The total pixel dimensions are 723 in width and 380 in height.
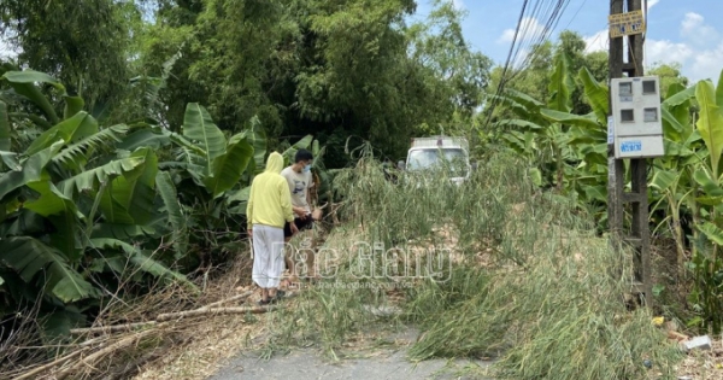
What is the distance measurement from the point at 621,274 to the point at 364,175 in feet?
7.97

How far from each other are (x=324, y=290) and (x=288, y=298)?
0.63 m

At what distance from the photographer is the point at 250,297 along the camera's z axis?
6.30 m

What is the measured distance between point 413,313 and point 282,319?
1.17 meters

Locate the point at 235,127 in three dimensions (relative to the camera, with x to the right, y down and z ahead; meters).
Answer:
(-3.03, -1.51, 13.53)

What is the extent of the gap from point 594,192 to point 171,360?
5290mm

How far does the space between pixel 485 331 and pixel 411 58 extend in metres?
15.8

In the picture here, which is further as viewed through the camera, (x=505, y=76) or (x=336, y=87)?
(x=336, y=87)

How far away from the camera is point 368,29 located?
555 inches

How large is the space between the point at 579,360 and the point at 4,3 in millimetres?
8416

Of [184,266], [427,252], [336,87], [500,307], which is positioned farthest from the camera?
[336,87]

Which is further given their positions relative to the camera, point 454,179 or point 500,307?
point 454,179

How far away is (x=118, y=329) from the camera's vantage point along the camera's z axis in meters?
5.23

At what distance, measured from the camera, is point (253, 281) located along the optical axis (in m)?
6.33

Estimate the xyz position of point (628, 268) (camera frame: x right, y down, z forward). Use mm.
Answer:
(2204, 647, 4641)

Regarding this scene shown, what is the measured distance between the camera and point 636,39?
5273mm

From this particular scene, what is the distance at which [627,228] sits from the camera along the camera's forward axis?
6289mm

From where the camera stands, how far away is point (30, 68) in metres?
8.59

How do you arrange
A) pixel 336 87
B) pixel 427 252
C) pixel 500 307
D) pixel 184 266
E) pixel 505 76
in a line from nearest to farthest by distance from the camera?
pixel 500 307 → pixel 427 252 → pixel 184 266 → pixel 505 76 → pixel 336 87

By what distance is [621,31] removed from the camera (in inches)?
204

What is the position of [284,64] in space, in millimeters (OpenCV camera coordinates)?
(-2055, -3366, 15094)

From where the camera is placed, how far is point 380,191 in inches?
212

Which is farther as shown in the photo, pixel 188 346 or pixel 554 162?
pixel 554 162
